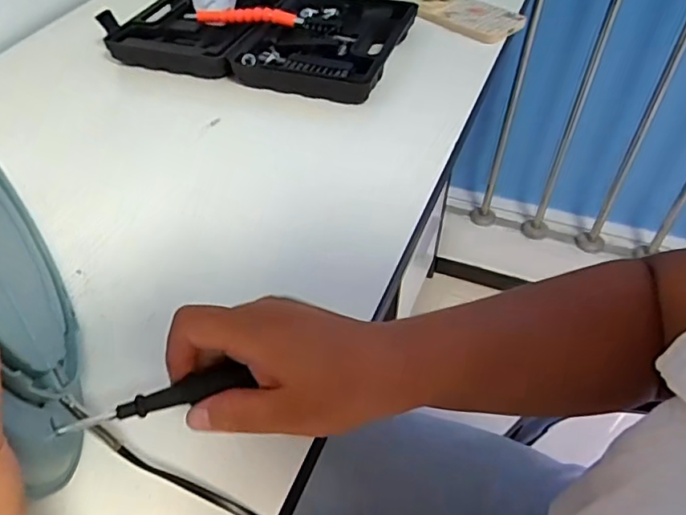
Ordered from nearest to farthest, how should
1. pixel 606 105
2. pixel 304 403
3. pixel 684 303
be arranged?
pixel 304 403, pixel 684 303, pixel 606 105

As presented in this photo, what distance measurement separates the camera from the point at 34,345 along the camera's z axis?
0.881ft

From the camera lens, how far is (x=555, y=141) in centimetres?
131.0

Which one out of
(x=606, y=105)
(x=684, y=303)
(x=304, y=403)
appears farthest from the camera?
(x=606, y=105)

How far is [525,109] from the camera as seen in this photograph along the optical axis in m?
1.249

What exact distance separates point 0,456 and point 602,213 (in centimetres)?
140.8

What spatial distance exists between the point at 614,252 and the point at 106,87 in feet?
3.986

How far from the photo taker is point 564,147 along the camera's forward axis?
52.15 inches

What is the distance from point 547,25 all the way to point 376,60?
1.943 ft

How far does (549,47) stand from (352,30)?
1.939ft

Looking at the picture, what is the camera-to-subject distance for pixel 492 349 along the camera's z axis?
1.014ft

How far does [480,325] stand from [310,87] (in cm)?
38.0

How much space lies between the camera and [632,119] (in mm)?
1267

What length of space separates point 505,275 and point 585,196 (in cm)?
26.9

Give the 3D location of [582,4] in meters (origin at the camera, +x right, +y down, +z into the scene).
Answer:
(0.435, -0.462, 1.046)

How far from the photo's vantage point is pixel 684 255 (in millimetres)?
369

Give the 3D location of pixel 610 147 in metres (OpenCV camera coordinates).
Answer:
(0.611, -0.253, 1.319)

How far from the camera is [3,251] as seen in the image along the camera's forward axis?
292 mm

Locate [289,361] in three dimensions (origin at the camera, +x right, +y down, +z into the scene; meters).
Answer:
(-0.025, 0.049, 0.257)

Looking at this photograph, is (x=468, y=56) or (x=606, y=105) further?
(x=606, y=105)

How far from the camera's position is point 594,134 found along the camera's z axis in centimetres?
129.9

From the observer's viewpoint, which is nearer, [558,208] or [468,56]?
[468,56]
